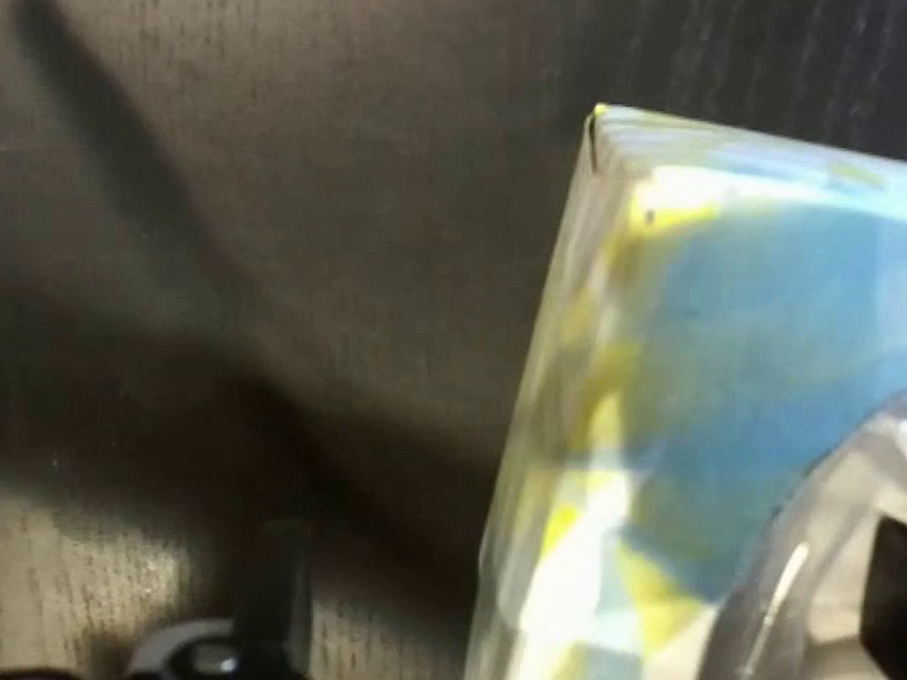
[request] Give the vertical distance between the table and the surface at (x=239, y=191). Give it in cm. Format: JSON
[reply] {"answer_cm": 0.0}
